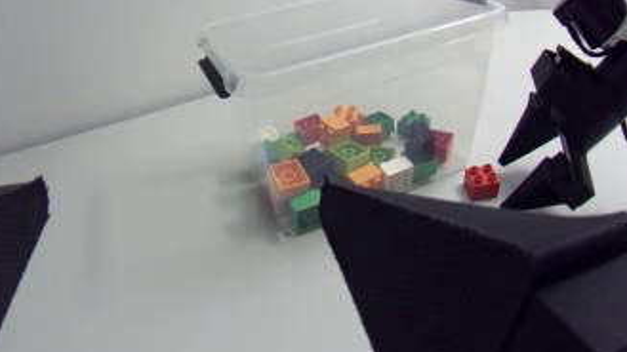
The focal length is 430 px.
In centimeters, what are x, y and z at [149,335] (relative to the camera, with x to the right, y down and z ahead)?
(-12.4, 13.8, 32.4)

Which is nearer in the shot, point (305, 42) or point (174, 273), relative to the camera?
point (174, 273)

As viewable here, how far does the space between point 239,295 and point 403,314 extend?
0.301 meters

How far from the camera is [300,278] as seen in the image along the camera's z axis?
0.375m

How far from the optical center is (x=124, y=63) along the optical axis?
0.623 metres

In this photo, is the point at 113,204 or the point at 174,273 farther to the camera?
the point at 113,204

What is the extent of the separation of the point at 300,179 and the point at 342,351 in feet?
0.499

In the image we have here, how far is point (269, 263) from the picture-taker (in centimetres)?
39.2

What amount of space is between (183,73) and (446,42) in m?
0.477

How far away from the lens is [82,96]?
614 mm

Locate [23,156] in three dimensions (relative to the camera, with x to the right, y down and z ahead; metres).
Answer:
(-0.450, -0.013, 0.571)

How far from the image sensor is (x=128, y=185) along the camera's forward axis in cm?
50.5

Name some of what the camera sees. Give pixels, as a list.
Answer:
- clear plastic container (355, 56)

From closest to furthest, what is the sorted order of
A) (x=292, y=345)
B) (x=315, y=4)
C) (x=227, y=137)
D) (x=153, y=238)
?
(x=292, y=345) < (x=153, y=238) < (x=315, y=4) < (x=227, y=137)

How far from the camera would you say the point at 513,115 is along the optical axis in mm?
555

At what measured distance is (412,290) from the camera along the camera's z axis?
78 mm

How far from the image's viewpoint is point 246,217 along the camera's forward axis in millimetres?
447

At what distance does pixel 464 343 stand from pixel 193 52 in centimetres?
68.7
